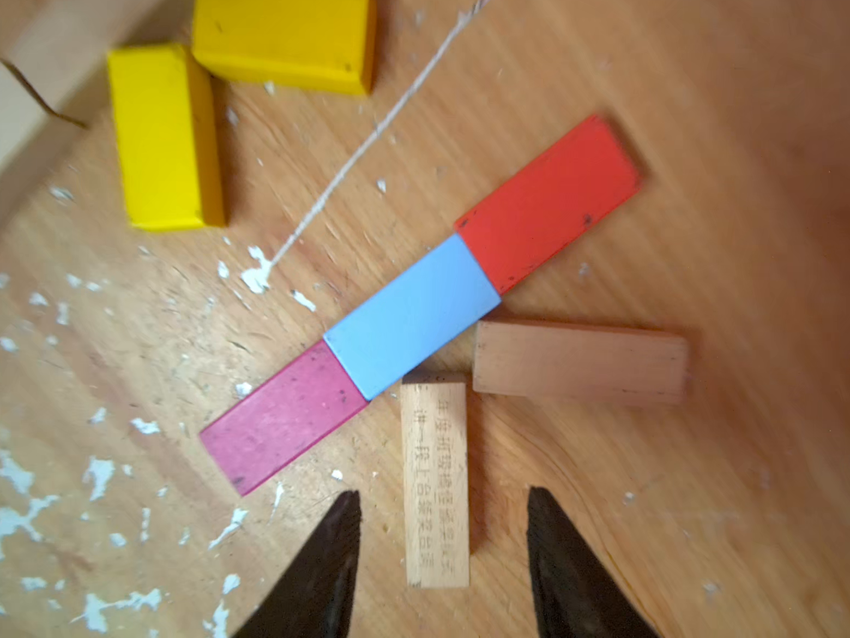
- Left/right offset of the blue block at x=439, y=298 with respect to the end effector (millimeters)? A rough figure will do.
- 3 mm left
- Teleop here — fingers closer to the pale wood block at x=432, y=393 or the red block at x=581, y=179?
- the pale wood block
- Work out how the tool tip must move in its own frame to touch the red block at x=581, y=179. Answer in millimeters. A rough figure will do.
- 46 mm right, then 67 mm up, then 69 mm forward
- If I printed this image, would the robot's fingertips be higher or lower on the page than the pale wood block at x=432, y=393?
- lower
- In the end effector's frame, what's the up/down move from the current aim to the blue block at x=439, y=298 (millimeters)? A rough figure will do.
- 30 mm up
